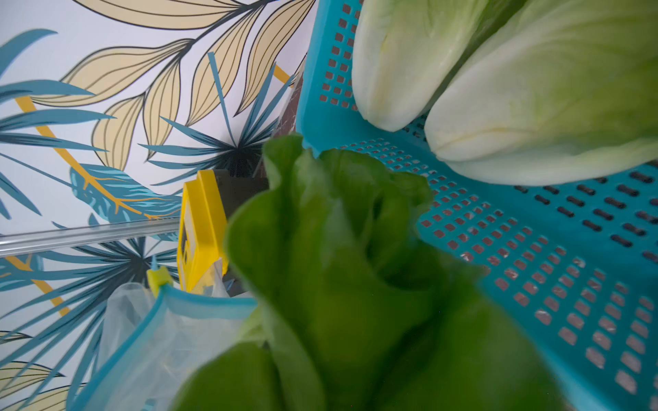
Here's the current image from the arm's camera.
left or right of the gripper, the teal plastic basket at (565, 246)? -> Right.
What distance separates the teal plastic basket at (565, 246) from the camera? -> Estimated at 16.7 centimetres.
